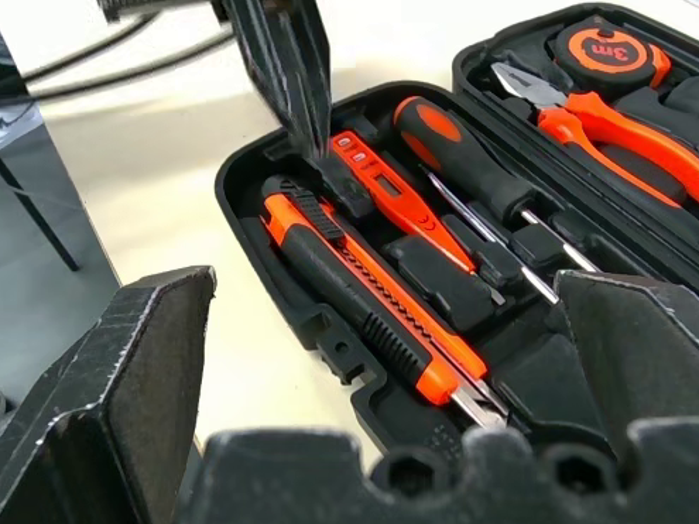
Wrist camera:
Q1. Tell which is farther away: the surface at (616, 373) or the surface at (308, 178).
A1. surface at (308, 178)

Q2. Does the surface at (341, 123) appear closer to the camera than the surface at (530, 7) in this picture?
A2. yes

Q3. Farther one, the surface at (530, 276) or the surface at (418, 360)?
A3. surface at (530, 276)

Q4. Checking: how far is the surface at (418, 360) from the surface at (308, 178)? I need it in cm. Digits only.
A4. 12.1

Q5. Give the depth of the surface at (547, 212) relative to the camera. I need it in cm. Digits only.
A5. 26.1

